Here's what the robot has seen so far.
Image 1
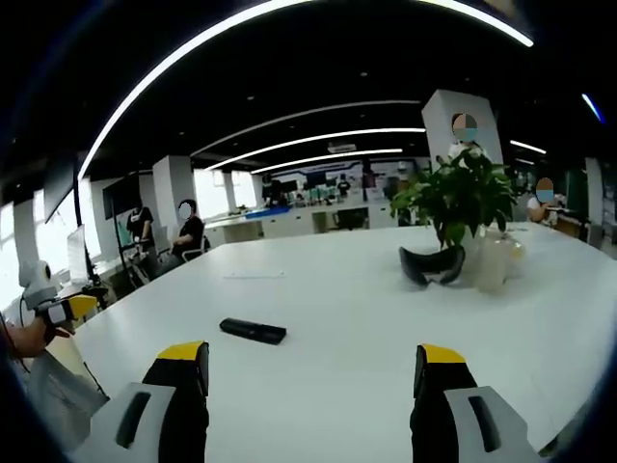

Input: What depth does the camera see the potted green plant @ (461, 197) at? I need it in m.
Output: 0.36m
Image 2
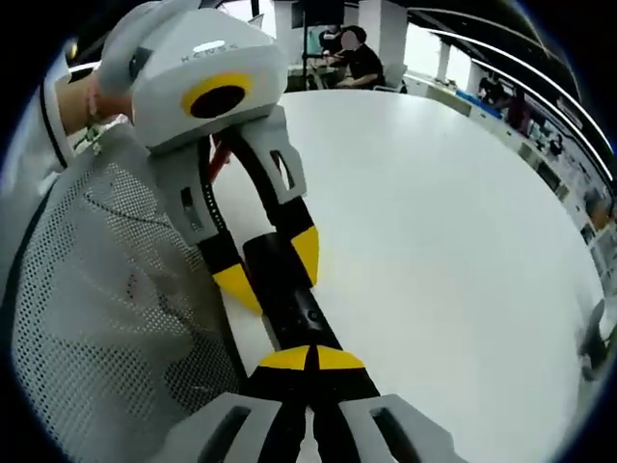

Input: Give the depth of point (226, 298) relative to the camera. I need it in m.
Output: 0.16m
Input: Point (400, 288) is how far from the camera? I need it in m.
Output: 0.16m
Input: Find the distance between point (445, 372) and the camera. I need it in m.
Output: 0.12m
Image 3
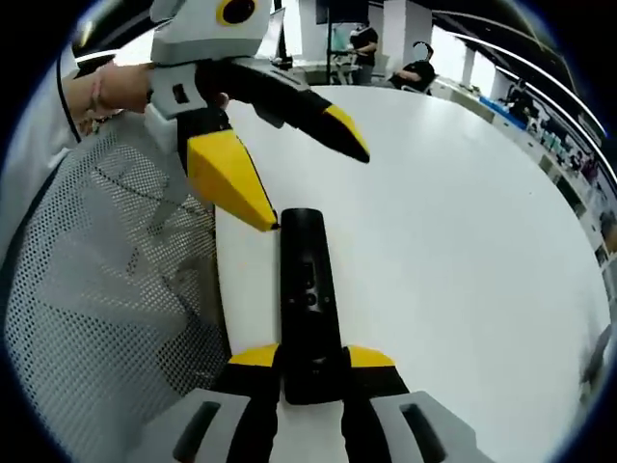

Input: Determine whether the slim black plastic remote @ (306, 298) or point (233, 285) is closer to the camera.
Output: the slim black plastic remote @ (306, 298)
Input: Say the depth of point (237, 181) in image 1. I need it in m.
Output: 4.91m
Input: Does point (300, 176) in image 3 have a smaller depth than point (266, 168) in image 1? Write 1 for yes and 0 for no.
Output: 1
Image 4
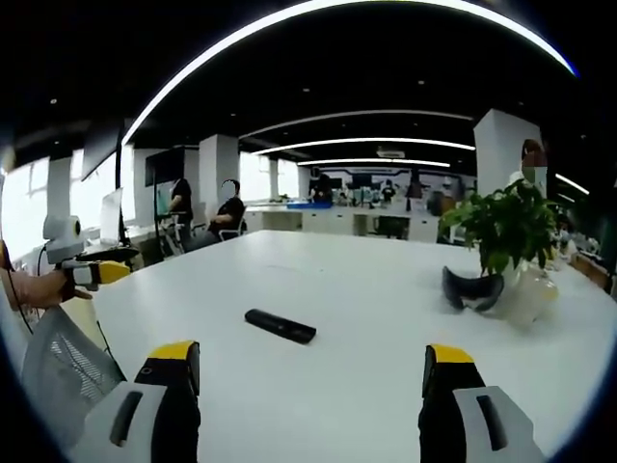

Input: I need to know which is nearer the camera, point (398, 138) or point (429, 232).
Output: point (429, 232)
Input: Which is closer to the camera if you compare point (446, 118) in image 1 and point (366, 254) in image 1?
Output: point (366, 254) in image 1
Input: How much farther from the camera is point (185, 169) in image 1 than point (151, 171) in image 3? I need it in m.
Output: 3.12m
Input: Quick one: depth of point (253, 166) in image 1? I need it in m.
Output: 5.14m
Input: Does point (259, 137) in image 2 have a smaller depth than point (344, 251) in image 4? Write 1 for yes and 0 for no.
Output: 1
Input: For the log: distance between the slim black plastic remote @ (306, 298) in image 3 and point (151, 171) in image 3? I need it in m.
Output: 0.24m
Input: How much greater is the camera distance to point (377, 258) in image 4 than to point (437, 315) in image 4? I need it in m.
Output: 0.39m
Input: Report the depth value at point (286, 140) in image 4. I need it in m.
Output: 4.47m
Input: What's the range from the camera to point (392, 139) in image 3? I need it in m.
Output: 0.29m
